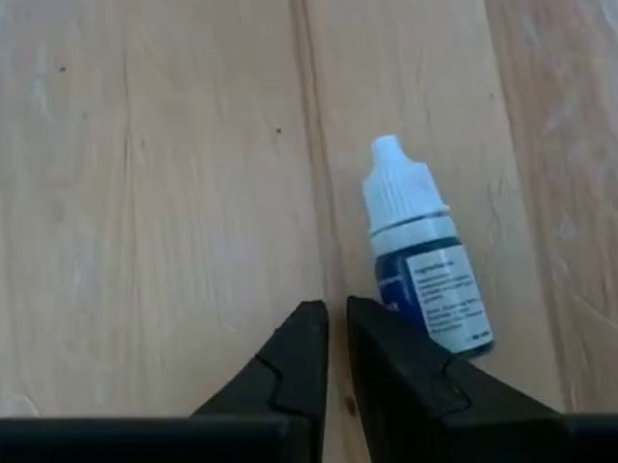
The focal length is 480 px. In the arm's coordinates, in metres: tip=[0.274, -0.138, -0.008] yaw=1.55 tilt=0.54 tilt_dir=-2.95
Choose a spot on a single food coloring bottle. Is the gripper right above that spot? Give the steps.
Single food coloring bottle: pixel (422, 257)
Where the gripper would land: (332, 310)
Offset right in the picture: about 0.019 m
Offset up in the picture: about 0.010 m
Picture right, in the arm's axes = (cos(yaw), sin(yaw)) = (cos(1.55), sin(1.55)) = (0.021, 1.000)
Picture up, in the arm's axes = (-sin(yaw), cos(yaw)) = (-1.000, 0.021)
Move = offset right * picture right + offset up * picture up = 0.019 * (0.021, 1.000) + 0.010 * (-1.000, 0.021) = (-0.010, 0.019) m
Target = tip + move = (0.274, -0.138) + (-0.010, 0.019) = (0.264, -0.119) m
Distance to move = sqrt((-0.010)^2 + 0.019^2) = 0.021 m
Lined up (within 0.02 m)? 0.021 >= 0.02, so no
